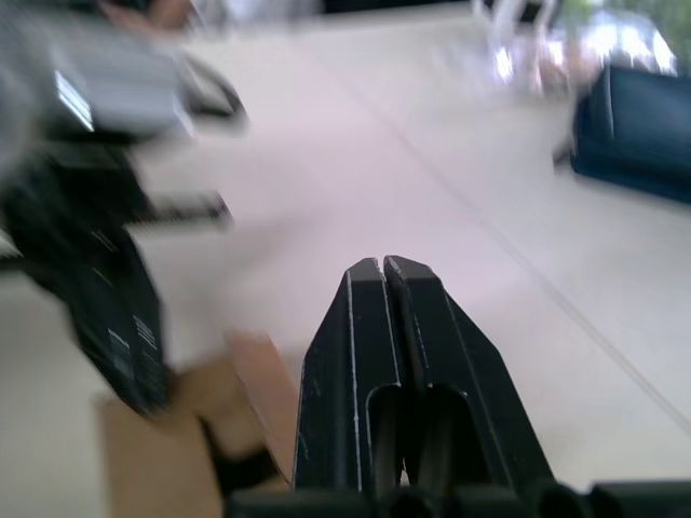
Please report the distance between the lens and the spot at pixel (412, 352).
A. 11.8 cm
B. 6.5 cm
B
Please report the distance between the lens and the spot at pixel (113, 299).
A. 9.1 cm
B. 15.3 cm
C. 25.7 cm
B
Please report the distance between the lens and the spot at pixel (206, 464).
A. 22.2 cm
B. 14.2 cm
B
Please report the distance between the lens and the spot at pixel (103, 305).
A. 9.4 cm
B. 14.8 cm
B
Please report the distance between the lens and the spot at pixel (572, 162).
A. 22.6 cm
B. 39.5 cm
B
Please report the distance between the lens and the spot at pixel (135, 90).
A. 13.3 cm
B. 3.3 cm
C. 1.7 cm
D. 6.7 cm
A
